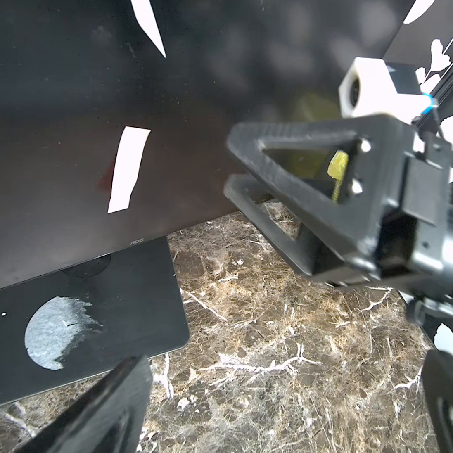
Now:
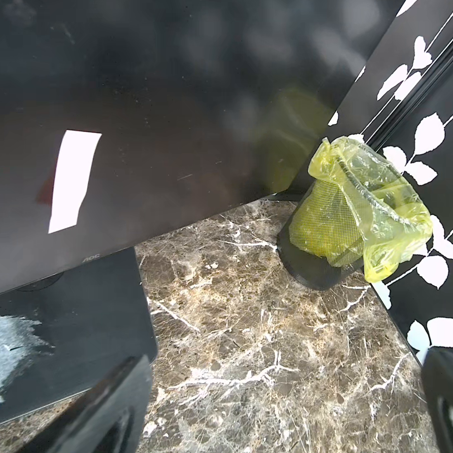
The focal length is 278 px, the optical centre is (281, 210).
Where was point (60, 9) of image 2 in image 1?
[127, 32]
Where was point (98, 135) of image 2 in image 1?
[148, 131]
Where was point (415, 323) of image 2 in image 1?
[442, 327]
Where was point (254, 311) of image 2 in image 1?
[278, 305]
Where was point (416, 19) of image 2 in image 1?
[430, 23]
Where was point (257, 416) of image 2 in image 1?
[281, 402]
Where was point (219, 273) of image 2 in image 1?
[244, 269]
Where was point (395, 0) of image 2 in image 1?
[403, 7]
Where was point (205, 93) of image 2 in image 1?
[232, 96]
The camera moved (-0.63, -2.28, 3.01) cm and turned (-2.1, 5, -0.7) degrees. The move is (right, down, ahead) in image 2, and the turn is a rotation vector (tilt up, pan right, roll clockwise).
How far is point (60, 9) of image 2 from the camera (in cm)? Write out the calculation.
Same point in image 1: (127, 32)
Lens distortion: small, but non-square pixels can throw off triangulation
Depth by eye ~ 12.5 cm
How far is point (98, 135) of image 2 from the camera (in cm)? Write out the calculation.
Same point in image 1: (148, 131)
Lens distortion: small, but non-square pixels can throw off triangulation
Depth by eye ~ 17.9 cm
